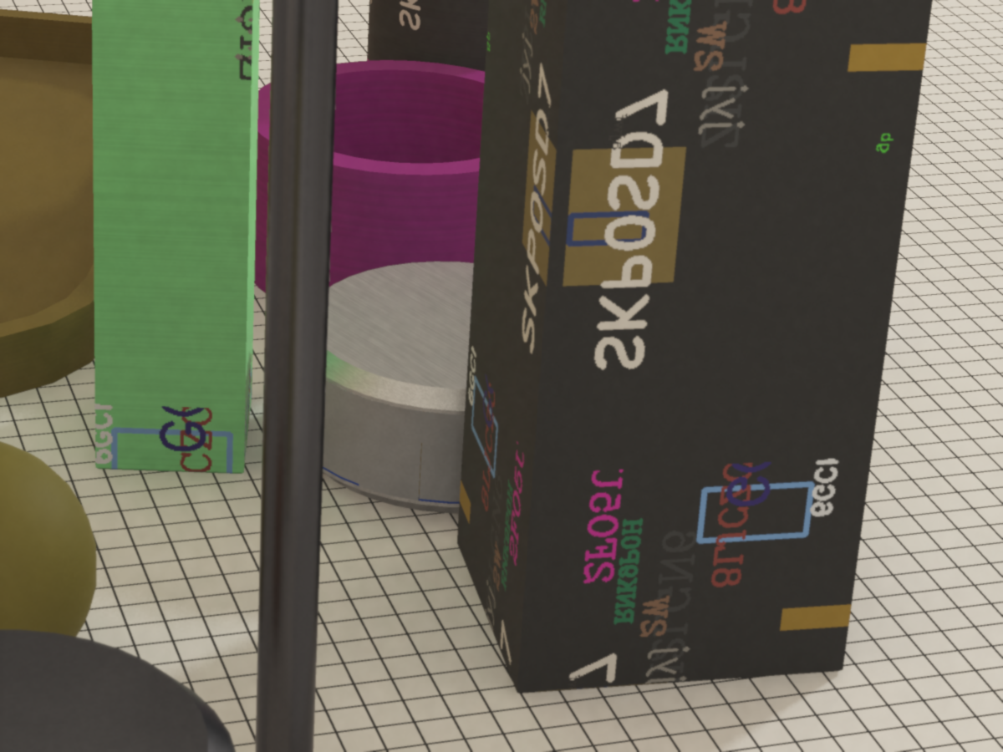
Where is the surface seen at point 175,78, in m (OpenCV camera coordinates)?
(-0.078, -0.071, 0.653)

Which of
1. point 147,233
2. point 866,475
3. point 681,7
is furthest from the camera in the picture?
point 147,233

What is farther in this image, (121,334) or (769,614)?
(121,334)

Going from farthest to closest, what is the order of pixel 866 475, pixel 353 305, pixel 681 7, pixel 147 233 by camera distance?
pixel 353 305 > pixel 147 233 > pixel 866 475 > pixel 681 7

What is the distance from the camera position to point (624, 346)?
0.582 metres

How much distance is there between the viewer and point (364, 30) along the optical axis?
1.013m

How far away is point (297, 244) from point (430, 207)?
0.881ft

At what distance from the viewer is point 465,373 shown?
0.682m

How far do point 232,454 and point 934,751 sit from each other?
0.198m

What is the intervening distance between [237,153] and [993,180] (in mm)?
342

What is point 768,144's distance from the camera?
1.863 ft

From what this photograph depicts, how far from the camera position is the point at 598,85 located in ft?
1.817

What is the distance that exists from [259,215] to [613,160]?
0.821 feet

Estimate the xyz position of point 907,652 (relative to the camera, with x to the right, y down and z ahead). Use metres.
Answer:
(0.095, 0.065, 0.643)

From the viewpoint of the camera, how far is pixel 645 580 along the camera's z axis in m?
0.610

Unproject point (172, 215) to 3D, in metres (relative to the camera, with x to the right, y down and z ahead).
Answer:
(-0.080, -0.039, 0.668)

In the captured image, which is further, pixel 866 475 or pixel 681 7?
pixel 866 475

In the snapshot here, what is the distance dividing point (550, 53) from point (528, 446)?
8.8 centimetres

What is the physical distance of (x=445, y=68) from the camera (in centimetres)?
84.1

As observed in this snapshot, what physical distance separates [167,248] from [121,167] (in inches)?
0.93

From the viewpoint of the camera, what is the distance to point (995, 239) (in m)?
0.870

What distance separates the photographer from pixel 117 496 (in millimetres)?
687

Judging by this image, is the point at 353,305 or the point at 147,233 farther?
the point at 353,305
